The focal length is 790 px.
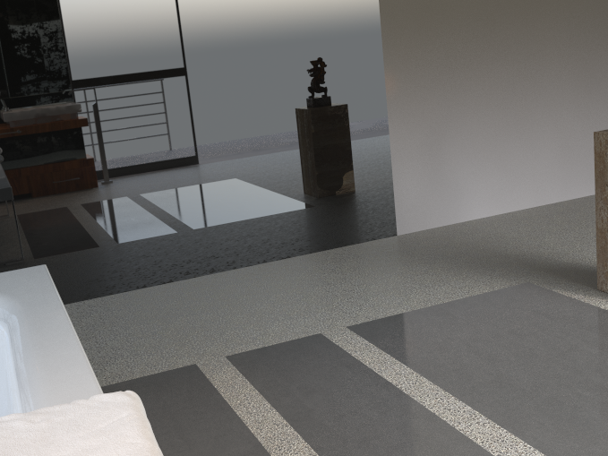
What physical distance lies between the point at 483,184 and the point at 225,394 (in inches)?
108

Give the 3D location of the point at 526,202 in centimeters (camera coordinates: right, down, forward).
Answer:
(143, -16, 517)

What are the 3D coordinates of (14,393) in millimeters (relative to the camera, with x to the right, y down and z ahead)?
(-672, 385, 1825)

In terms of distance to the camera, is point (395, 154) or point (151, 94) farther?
point (395, 154)

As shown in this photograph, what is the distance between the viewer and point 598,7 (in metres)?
5.13

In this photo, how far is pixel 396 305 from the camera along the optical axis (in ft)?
11.8

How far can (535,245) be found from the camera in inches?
170

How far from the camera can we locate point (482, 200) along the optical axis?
5031 mm

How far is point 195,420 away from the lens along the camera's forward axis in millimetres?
2659

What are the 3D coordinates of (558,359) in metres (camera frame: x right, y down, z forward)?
(0.90, 0.47, 2.86)

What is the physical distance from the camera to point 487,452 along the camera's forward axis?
2292 millimetres

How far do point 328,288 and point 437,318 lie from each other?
2.33 feet

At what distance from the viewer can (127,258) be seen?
165 inches

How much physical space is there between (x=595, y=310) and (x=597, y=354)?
18.1 inches

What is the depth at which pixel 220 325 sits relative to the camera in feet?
11.7

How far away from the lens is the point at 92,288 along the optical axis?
4153 mm

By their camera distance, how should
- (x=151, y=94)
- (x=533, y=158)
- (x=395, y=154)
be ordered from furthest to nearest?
(x=533, y=158)
(x=395, y=154)
(x=151, y=94)

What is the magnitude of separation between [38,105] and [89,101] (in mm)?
247

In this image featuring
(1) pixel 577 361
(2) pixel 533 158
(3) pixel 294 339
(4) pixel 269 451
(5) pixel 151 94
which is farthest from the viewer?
(2) pixel 533 158

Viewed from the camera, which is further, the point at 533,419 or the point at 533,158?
the point at 533,158

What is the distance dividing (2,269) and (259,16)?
6.18 ft

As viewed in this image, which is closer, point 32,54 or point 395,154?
point 32,54

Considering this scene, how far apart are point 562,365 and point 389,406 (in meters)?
0.65
